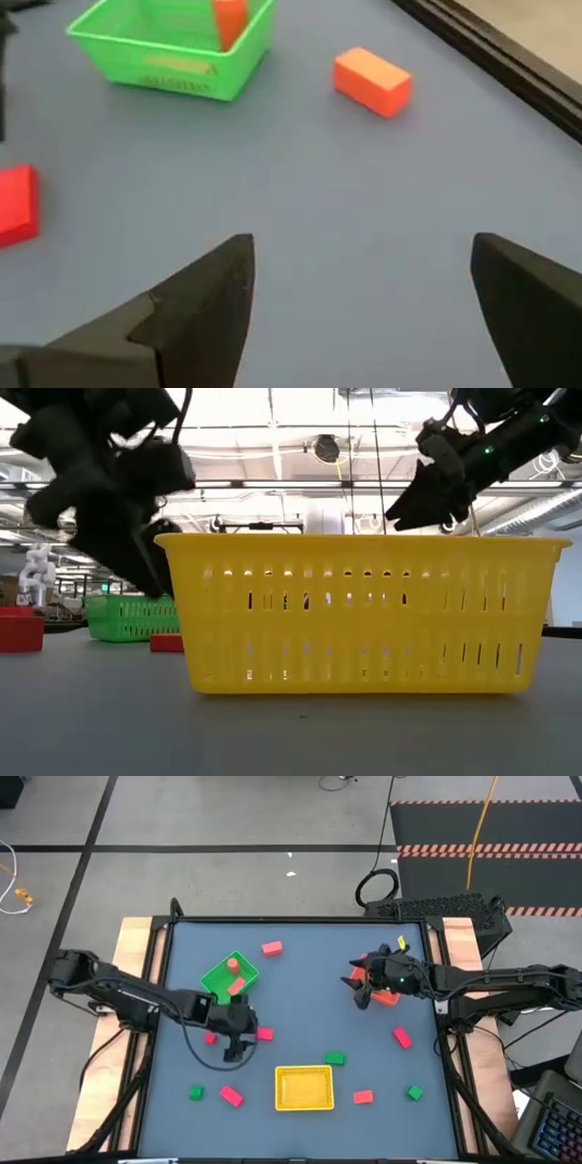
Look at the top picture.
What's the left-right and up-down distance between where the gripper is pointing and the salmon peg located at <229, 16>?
89mm left, 41mm up
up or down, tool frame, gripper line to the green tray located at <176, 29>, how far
26mm up
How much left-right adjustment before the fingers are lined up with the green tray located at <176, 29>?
154mm left
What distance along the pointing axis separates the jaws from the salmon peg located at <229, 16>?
about 323mm
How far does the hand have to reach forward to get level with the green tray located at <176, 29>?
about 383mm
